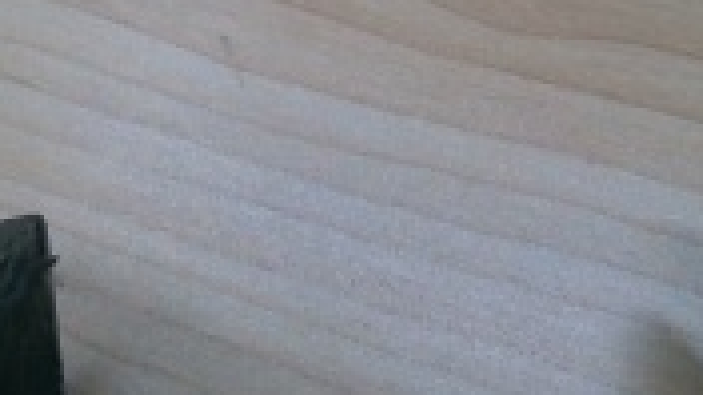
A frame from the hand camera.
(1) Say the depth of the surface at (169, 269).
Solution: 4.4 in
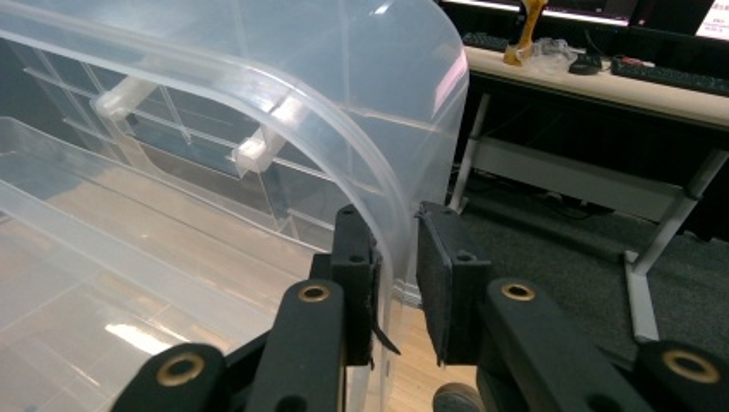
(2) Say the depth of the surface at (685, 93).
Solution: 37.1 in
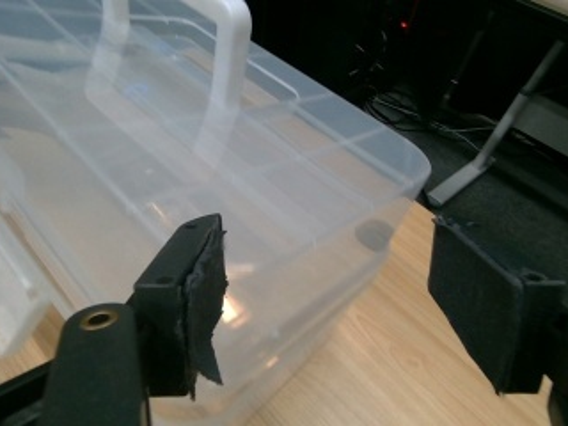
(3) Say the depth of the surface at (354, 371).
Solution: 12.5 in
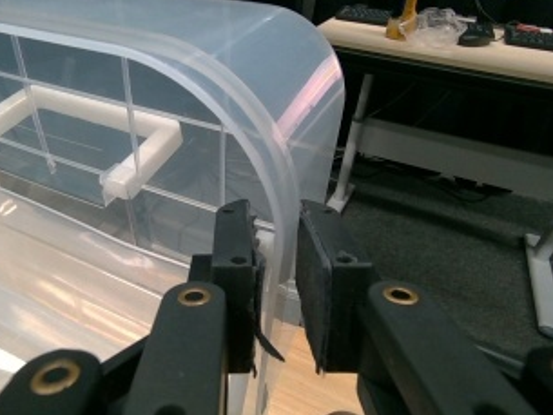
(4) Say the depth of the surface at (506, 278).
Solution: 56.3 in
